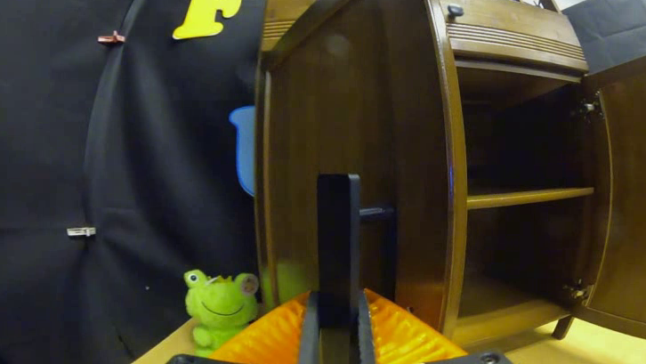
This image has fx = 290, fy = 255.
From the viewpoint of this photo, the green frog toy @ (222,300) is 45 cm away.
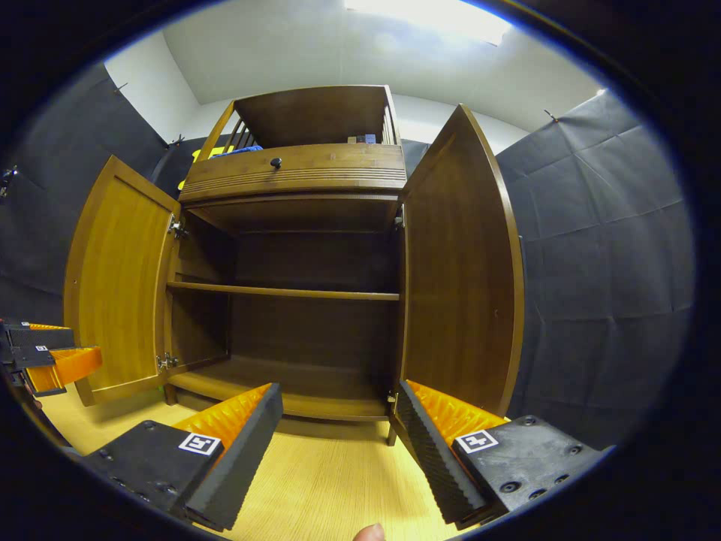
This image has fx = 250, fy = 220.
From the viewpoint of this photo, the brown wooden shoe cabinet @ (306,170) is 49 cm away.
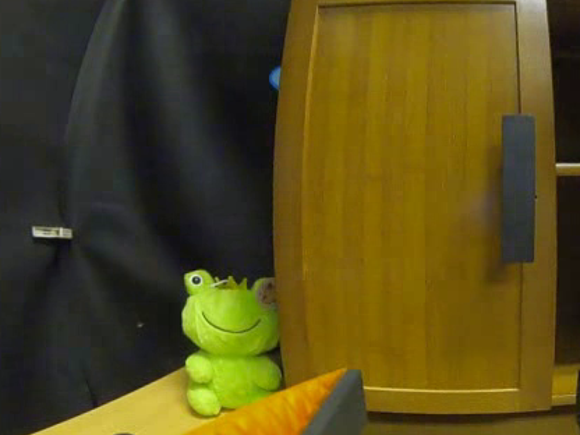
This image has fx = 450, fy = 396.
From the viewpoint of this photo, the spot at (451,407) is 43 cm away.
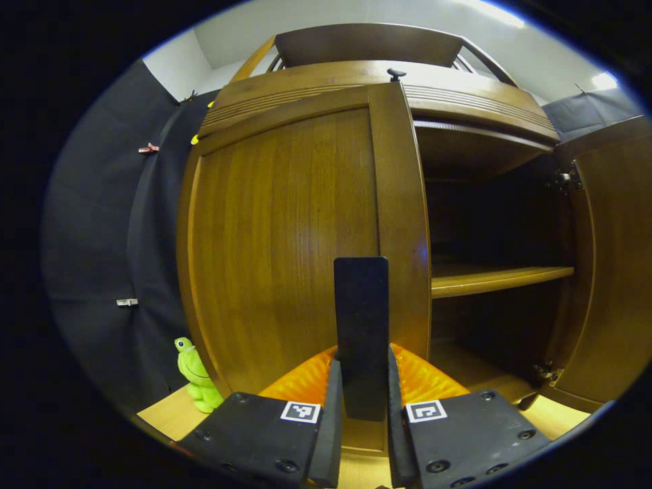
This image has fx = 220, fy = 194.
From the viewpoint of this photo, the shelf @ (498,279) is 20 cm away.
